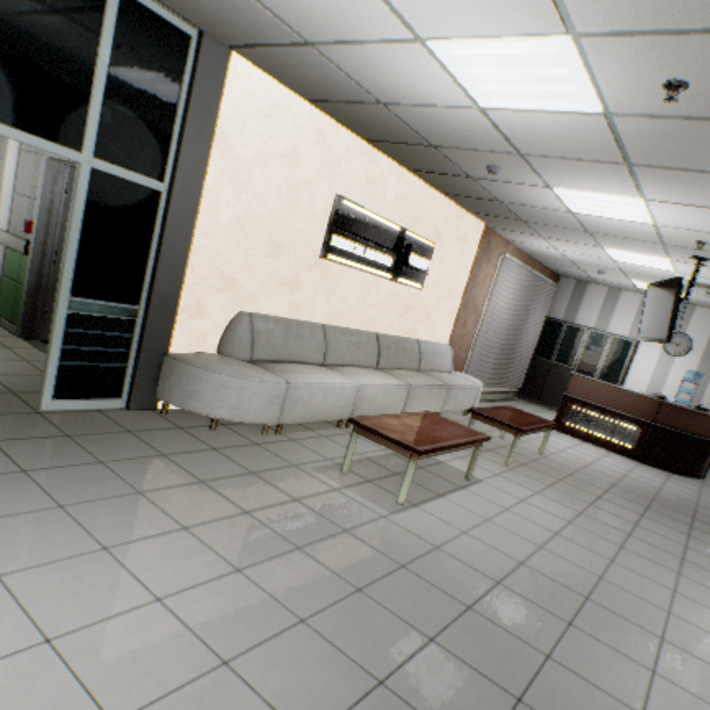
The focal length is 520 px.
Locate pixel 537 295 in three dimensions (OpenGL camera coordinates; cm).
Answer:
(426, 135, -1223)

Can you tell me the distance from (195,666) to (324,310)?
4.96 meters

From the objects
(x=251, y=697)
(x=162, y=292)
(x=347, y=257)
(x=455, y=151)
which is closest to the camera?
(x=251, y=697)

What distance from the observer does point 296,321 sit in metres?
6.15

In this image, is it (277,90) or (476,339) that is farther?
(476,339)

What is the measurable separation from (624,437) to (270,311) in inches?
279

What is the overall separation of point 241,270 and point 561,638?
4309 mm

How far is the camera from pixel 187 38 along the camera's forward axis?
177 inches

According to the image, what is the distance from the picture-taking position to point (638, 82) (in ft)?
10.6

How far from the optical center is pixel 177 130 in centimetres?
461

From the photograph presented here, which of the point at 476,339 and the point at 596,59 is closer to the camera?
the point at 596,59

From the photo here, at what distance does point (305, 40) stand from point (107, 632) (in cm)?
407

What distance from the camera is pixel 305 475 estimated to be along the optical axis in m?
4.49

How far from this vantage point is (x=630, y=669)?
2890 millimetres

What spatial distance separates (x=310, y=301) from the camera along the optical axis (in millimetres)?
6448

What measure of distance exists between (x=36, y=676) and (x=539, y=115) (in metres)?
4.58

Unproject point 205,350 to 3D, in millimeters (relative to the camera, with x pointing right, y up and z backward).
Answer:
(-1533, 24, -5426)

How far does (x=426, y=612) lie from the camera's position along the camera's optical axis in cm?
293

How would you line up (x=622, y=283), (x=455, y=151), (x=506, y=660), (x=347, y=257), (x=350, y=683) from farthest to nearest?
(x=622, y=283), (x=347, y=257), (x=455, y=151), (x=506, y=660), (x=350, y=683)

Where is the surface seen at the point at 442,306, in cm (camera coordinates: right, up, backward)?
(152, 81, -912)

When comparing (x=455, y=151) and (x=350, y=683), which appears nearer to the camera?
(x=350, y=683)

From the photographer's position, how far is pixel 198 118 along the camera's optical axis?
15.3 feet

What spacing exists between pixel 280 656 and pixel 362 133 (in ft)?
17.6
